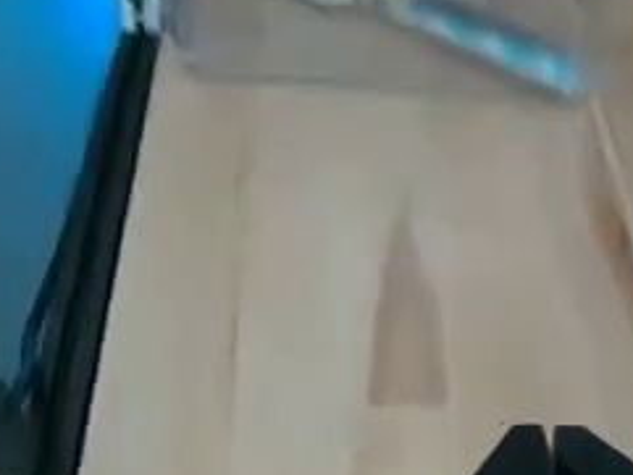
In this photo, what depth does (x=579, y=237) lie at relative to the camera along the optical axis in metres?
0.381

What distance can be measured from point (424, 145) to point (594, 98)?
0.103m

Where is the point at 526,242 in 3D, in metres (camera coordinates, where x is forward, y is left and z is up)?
(0.381, -0.096, -0.002)

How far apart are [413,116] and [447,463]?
19.9 cm

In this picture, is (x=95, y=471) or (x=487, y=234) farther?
(x=487, y=234)

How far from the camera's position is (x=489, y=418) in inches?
12.56

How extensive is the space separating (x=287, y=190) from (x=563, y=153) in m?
0.139

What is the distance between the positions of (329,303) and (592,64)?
22.4 cm

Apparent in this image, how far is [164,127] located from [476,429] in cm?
22.3

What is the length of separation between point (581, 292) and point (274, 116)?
181 mm

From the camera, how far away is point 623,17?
1.645 ft

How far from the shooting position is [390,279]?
37.0cm

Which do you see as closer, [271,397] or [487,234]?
[271,397]

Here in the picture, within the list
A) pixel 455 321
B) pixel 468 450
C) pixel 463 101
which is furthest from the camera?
pixel 463 101

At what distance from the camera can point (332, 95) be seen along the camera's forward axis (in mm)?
456

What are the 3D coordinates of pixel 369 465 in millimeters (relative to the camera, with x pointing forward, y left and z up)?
(308, -19, -84)

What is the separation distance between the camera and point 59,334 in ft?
1.176

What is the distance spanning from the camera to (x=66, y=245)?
394mm

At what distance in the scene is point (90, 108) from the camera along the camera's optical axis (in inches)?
18.21

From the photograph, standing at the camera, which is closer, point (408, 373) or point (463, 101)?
point (408, 373)

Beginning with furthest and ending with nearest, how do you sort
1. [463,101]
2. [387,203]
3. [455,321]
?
1. [463,101]
2. [387,203]
3. [455,321]

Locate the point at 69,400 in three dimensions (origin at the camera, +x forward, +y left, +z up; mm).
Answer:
(336, 91, -62)

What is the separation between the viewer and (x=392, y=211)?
0.397 m
